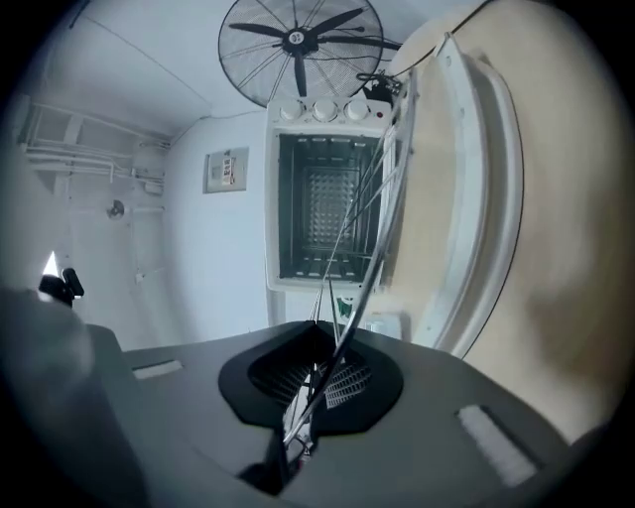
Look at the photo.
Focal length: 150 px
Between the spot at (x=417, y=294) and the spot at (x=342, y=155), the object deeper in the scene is the spot at (x=342, y=155).
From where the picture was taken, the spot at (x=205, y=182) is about one hundred twenty-nine centimetres away.
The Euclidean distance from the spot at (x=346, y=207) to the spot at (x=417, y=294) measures thirty-eight centimetres.
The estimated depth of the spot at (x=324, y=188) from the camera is fifty centimetres.
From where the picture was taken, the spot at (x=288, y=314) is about one hundred sixty-one centimetres away.
